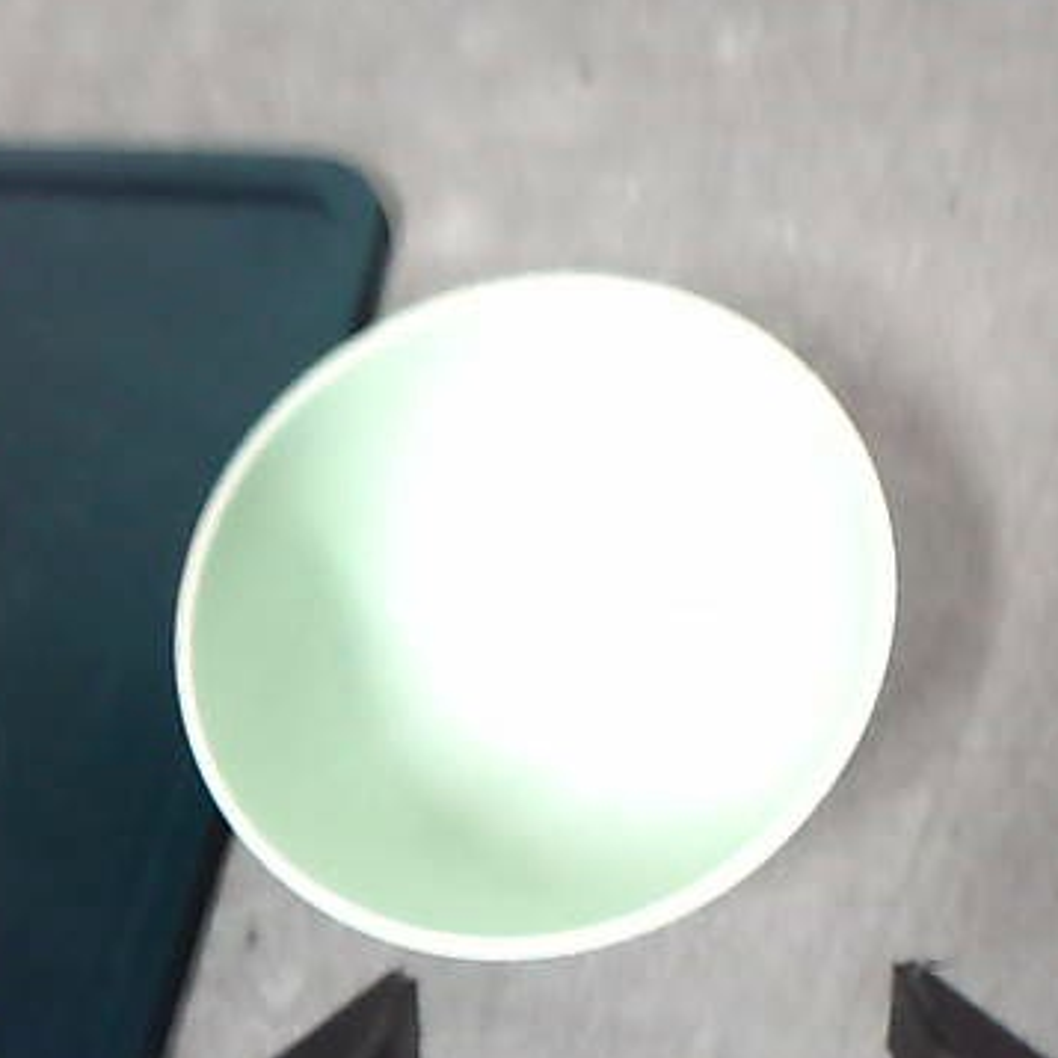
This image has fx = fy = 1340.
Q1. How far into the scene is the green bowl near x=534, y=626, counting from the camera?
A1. From the viewpoint of this photo, the green bowl near x=534, y=626 is 30.9 cm away.

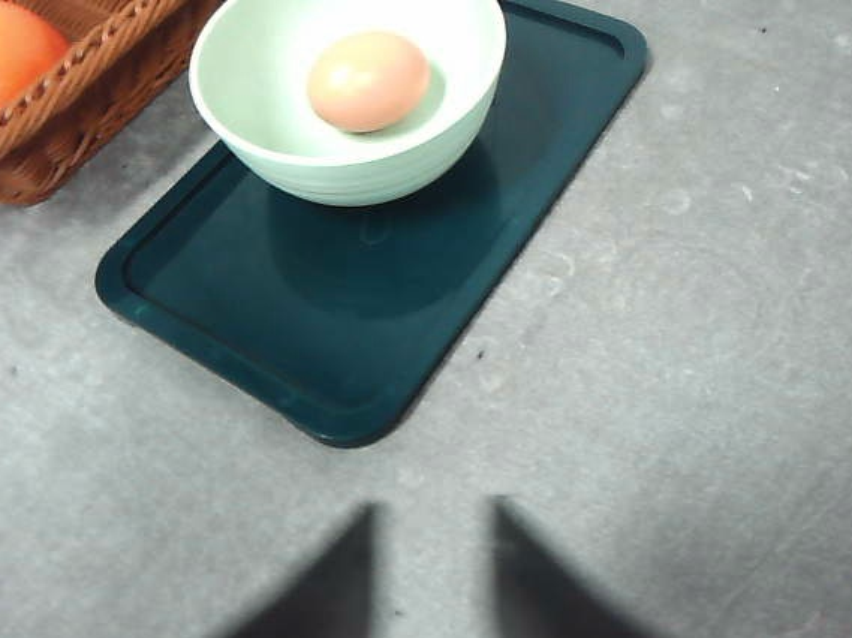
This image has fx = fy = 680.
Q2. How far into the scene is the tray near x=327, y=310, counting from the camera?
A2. From the viewpoint of this photo, the tray near x=327, y=310 is 29.6 cm away.

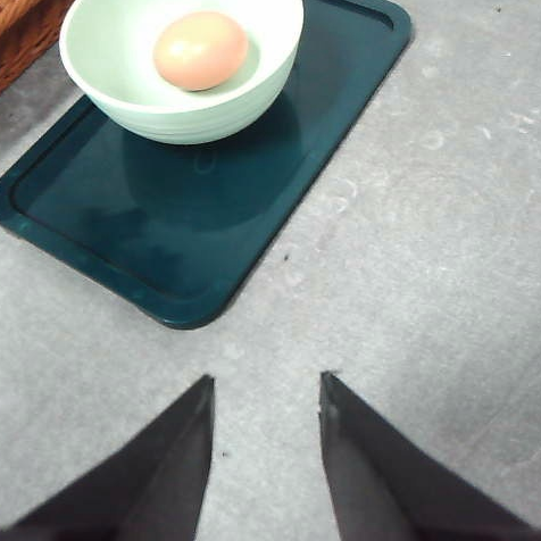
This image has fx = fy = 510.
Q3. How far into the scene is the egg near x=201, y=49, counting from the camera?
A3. From the viewpoint of this photo, the egg near x=201, y=49 is 29.7 cm away.

